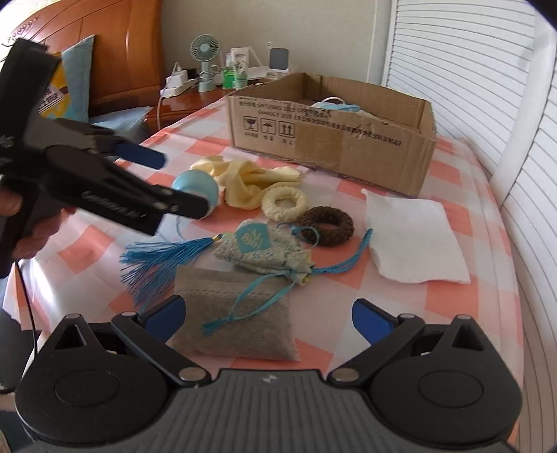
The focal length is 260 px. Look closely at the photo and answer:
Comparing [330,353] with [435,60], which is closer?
[330,353]

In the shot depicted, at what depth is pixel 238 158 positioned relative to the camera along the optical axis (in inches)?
12.98

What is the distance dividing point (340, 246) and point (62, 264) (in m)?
0.27

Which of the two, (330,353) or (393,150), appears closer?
(330,353)

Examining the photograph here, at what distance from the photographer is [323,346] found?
0.522ft

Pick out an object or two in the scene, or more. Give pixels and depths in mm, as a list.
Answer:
- grey pouch (239,311): 160 mm
- tasselled sachet (261,249): 200 mm

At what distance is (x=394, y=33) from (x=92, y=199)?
108.0 cm

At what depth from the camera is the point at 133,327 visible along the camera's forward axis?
7.8 centimetres

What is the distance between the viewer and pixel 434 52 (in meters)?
0.46

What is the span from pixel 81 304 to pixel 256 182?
0.676ft

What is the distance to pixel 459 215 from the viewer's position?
246 mm

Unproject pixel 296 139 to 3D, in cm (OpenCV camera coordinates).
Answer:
(3.2, -11.5, 28.6)

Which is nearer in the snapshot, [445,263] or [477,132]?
[445,263]

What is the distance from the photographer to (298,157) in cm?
30.3

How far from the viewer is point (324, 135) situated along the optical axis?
0.27 metres

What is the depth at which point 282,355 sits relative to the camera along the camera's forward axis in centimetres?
14.8

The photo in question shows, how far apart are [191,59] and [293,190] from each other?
3.219ft

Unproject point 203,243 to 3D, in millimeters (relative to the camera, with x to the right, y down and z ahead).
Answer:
(-57, 4, 218)
